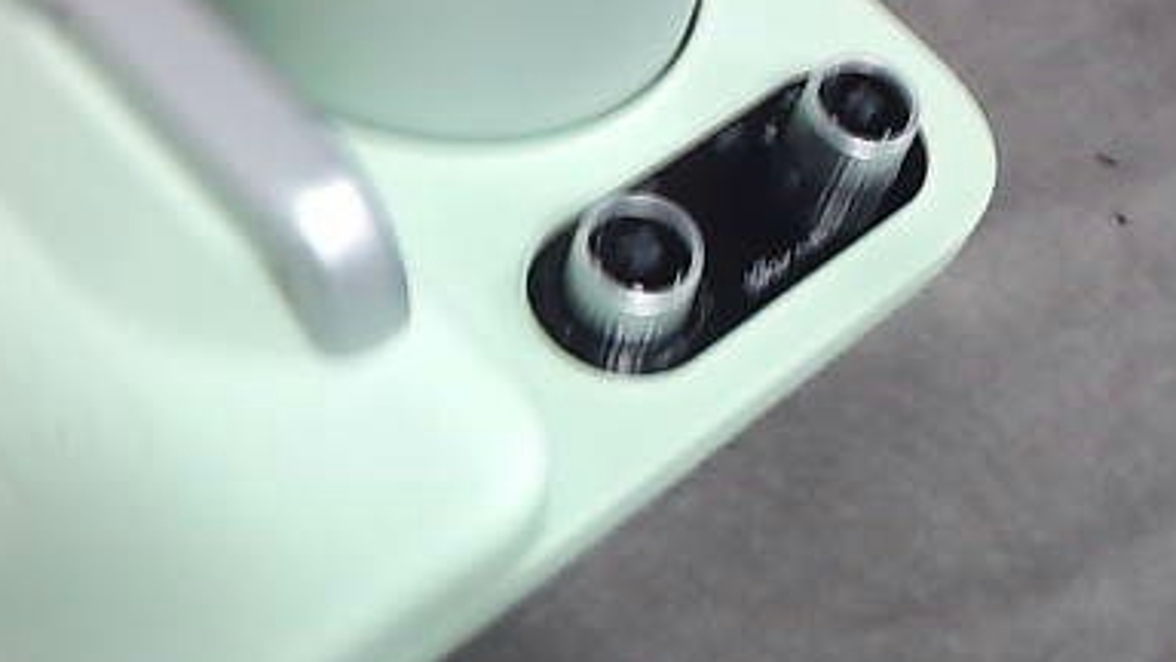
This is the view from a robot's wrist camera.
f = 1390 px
object width the knob at (852, 121): 32 mm
camera depth of the knob at (852, 121): 381 mm
the knob at (852, 121) long side: 51 mm
